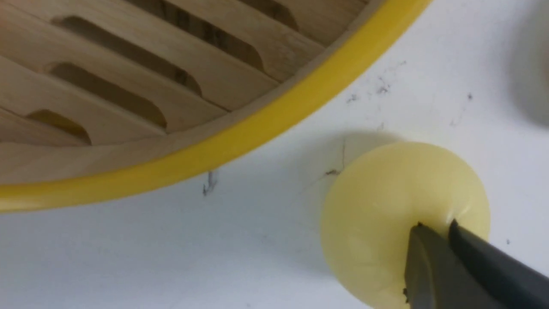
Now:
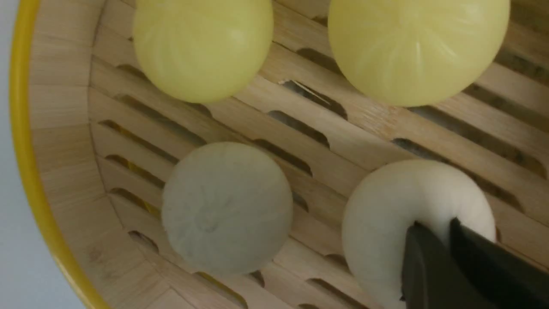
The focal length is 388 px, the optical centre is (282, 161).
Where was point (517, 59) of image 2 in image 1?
out of view
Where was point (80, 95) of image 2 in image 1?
out of view
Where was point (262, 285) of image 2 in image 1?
out of view
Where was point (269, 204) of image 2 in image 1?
out of view
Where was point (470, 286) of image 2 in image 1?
on the gripper
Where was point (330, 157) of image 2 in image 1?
out of view
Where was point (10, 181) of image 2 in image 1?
out of view
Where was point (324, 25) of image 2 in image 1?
out of view
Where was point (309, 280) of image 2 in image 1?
[52, 22]
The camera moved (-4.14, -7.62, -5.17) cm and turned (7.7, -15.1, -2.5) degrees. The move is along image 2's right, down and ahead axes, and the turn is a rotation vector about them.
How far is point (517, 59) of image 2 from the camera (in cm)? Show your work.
In image 1: out of view, so can't triangulate
Estimated depth ≈ 13.5 cm
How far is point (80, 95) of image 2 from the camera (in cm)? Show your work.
In image 1: out of view, so can't triangulate
Estimated depth ≈ 18.4 cm
